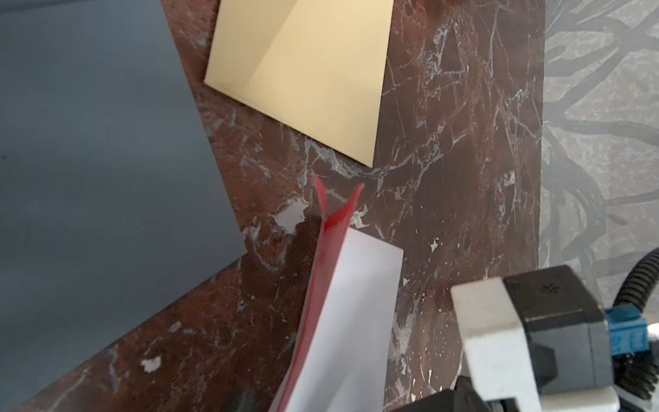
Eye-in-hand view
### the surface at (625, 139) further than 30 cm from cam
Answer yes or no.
Yes.

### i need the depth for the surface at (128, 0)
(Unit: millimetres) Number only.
118

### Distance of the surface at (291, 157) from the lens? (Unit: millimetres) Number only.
172

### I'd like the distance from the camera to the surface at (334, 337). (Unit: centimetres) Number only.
19.6

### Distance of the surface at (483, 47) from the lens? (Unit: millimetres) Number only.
359

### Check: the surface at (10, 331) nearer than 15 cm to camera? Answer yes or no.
Yes.

